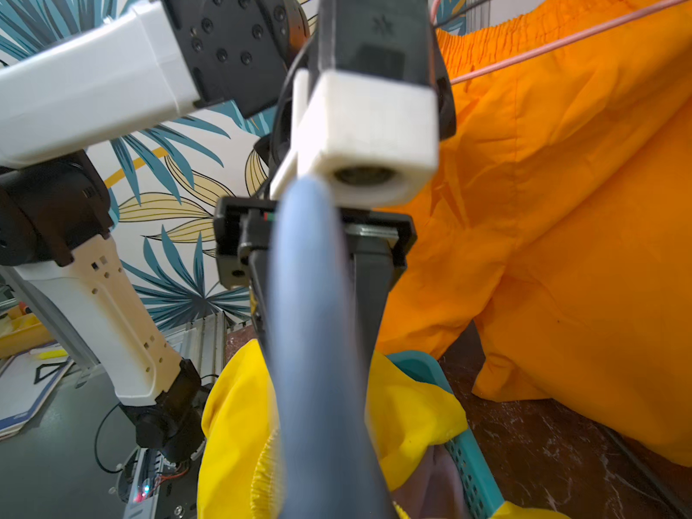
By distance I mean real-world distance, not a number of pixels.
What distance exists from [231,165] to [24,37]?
1.083ft

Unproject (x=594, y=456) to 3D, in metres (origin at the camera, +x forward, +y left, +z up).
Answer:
(0.356, -0.291, -0.215)

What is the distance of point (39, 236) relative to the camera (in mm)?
232

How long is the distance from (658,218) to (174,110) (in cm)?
40.9

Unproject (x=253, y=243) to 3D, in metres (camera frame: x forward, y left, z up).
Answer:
(0.121, 0.039, 0.006)

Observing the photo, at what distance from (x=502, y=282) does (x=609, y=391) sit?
15.3 centimetres

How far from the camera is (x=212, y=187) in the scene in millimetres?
595

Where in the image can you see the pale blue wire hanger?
(313, 337)

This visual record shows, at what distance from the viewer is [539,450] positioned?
1.215 ft

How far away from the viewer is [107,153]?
0.51 meters

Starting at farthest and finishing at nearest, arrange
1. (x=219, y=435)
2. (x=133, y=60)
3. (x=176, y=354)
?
(x=176, y=354) > (x=219, y=435) > (x=133, y=60)

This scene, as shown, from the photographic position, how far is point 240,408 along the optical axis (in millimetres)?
247

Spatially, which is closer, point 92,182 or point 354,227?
point 354,227

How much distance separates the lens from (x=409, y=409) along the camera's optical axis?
0.29m

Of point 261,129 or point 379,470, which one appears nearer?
point 379,470

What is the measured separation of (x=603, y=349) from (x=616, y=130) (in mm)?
226

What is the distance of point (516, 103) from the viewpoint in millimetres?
255

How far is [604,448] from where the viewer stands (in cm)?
36.1
